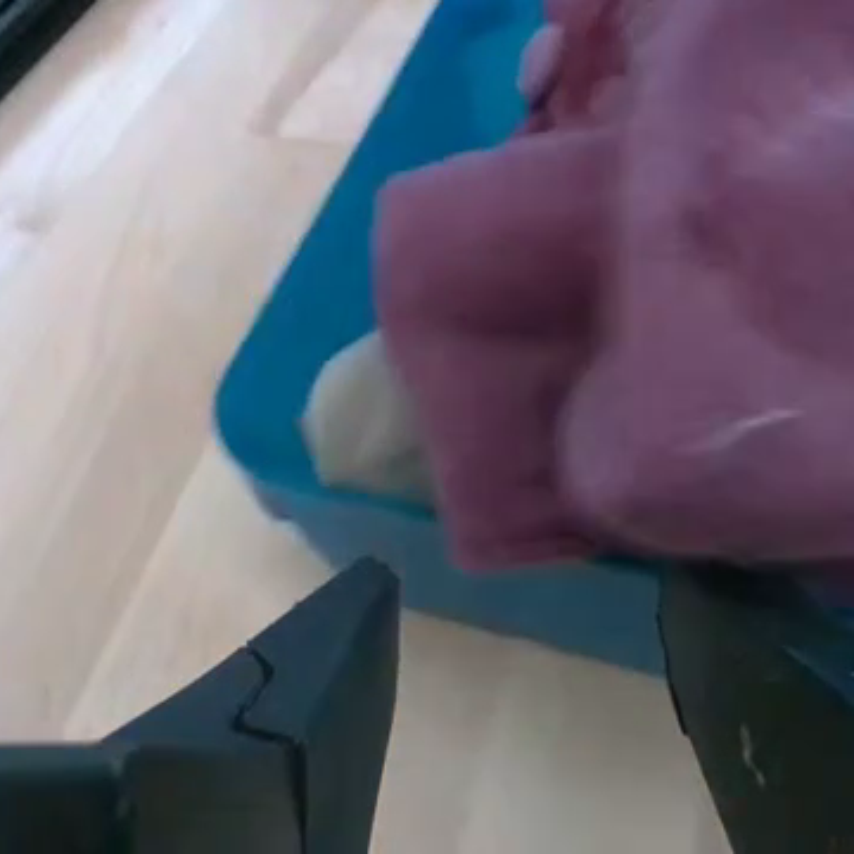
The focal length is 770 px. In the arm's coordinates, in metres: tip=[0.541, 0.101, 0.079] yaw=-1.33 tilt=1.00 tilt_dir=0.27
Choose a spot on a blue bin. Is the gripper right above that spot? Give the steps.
Blue bin: at (577, 606)
Where the gripper would land: (520, 569)
Gap right in the picture ≈ 0.012 m
Gap up in the picture ≈ 0.010 m, after correcting for the viewing angle (in raw pixels, the point is below the landing spot)
Picture right, in the arm's axes = (cos(yaw), sin(yaw)) = (cos(-1.33), sin(-1.33)) = (0.238, -0.971)
Picture up, in the arm's axes = (-sin(yaw), cos(yaw)) = (0.971, 0.238)
Move = gap right × picture right + gap up × picture up = 0.012 × (0.238, -0.971) + 0.010 × (0.971, 0.238) = (0.013, -0.009) m
Target = tip + move = (0.541, 0.101) + (0.013, -0.009) = (0.554, 0.092) m
Distance to move = √(0.013² + (-0.009)²) = 0.016 m
Lined up (within 0.02 m)? 0.016 < 0.02, so yes
